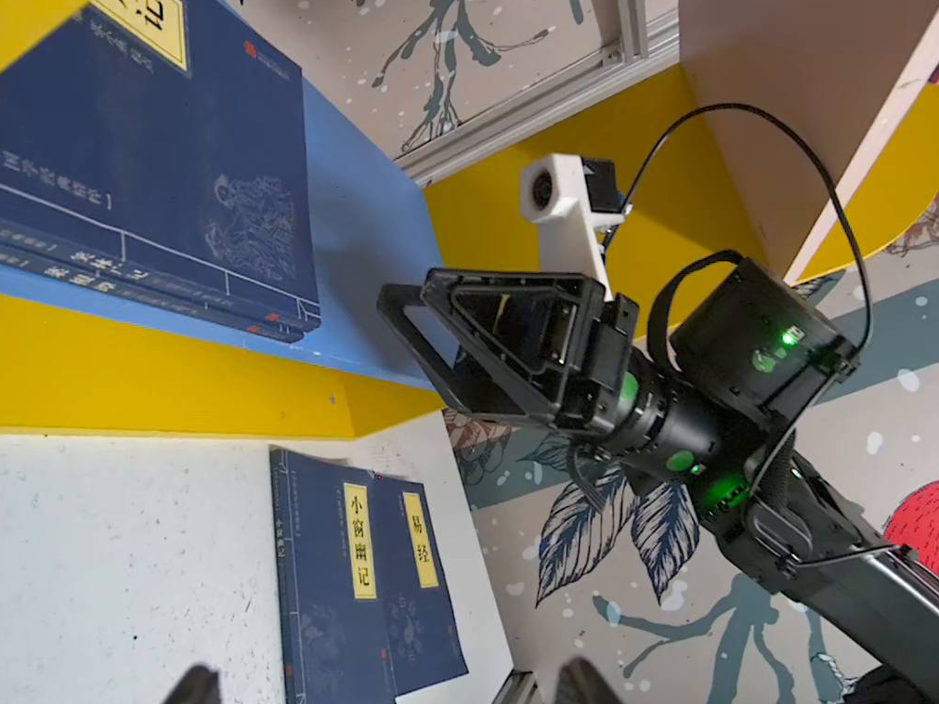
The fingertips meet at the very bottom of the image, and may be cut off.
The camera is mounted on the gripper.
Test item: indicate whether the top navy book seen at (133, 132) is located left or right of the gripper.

left

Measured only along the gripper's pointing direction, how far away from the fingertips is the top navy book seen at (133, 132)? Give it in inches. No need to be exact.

6 inches

